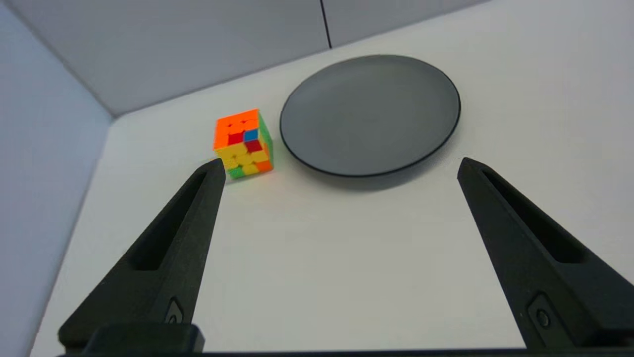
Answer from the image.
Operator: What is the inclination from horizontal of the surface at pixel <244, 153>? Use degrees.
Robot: 90
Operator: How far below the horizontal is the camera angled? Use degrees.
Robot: 49
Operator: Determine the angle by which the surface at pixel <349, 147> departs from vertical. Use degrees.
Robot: 87
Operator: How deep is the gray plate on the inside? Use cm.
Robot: 1.4
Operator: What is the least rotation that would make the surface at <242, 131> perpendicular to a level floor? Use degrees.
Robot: 89
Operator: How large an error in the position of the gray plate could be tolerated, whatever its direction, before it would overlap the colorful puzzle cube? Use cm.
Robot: 1.4
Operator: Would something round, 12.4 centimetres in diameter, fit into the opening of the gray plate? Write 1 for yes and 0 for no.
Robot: 1
